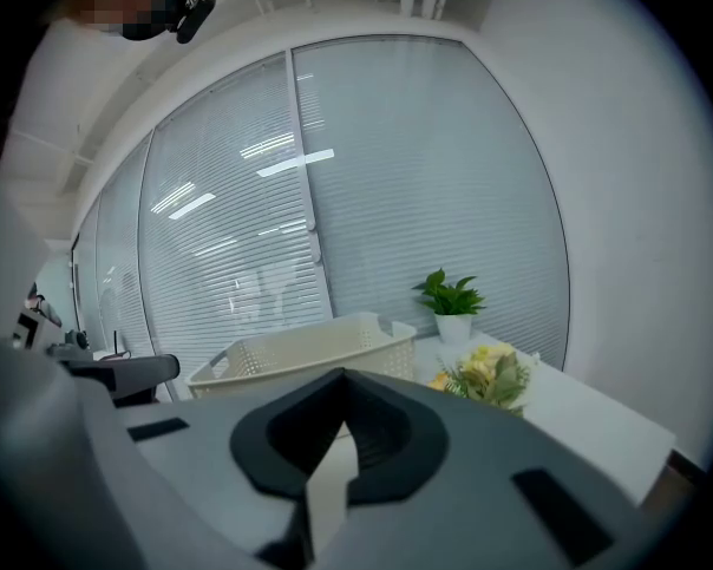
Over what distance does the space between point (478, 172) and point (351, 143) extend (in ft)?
1.591

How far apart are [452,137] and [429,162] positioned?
0.573 ft

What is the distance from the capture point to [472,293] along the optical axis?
0.452m

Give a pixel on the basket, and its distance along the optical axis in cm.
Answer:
[324,345], 44.0 cm

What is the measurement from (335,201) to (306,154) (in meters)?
0.233

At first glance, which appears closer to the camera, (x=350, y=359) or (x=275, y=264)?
(x=350, y=359)

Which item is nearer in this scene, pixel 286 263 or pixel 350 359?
pixel 350 359

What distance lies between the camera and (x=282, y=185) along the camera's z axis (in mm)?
566

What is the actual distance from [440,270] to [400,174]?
366mm

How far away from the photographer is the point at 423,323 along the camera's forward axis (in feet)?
1.876

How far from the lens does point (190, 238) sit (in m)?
0.597

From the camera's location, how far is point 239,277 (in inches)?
23.40

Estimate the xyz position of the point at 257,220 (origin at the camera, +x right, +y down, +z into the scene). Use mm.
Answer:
(-358, -237, 578)

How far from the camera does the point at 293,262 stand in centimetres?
58.1

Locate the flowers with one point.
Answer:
[490,372]

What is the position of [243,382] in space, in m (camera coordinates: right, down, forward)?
(-0.140, 0.122, 0.183)

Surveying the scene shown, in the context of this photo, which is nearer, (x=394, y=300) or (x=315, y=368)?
(x=315, y=368)

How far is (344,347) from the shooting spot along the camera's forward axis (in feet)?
1.499

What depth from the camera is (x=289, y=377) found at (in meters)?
0.198
